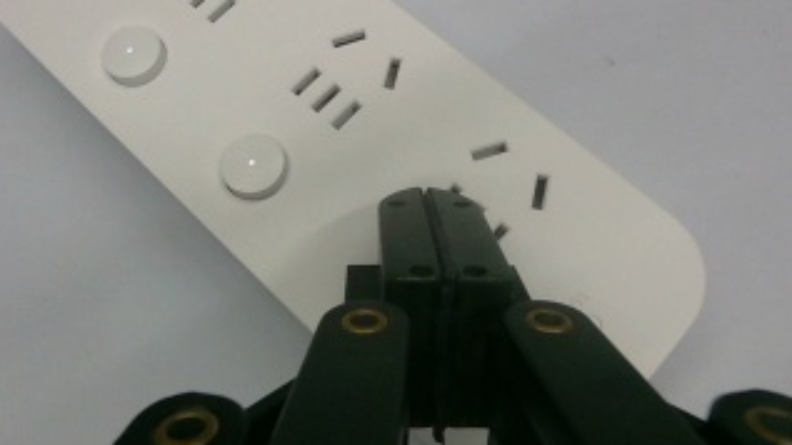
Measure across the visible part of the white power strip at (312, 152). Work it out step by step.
Real span ≈ 6.8 cm
Edges: (235, 253), (413, 21)
Apparent span = √((413 − 235)² + (253 − 21)²) = 292 px
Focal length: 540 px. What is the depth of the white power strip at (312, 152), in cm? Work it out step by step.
Depth = focal length × real span ÷ apparent span = 540 × 6.8 ÷ 292 = 12.6 cm
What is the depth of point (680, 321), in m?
0.11
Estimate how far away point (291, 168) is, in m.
0.12
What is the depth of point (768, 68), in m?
0.15
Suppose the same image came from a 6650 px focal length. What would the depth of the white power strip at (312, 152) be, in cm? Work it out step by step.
Depth = focal length × real span ÷ apparent span = 6650 × 6.8 ÷ 292 = 154.9 cm
